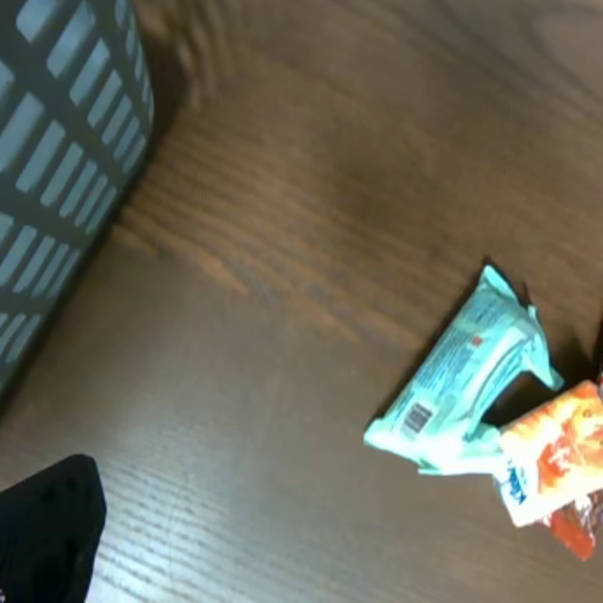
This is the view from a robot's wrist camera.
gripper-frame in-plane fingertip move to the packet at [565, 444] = right: 10 cm / down: 13 cm
